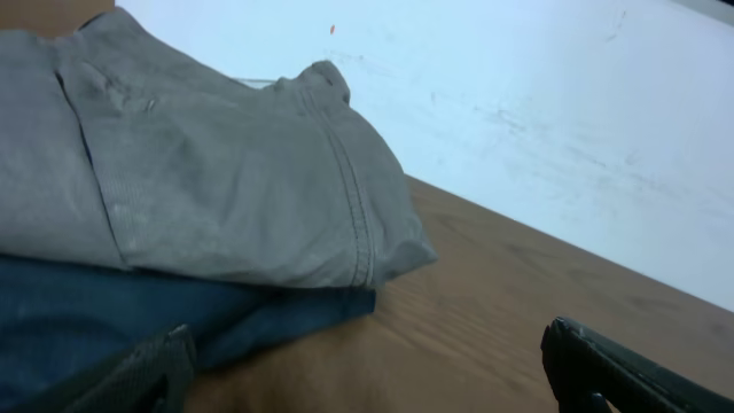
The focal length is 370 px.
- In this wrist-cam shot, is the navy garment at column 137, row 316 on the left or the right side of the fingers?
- Left
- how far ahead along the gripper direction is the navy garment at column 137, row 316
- 5.0 centimeters
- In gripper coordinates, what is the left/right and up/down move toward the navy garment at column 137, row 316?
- 9.8 centimeters to the left / 3.9 centimeters down
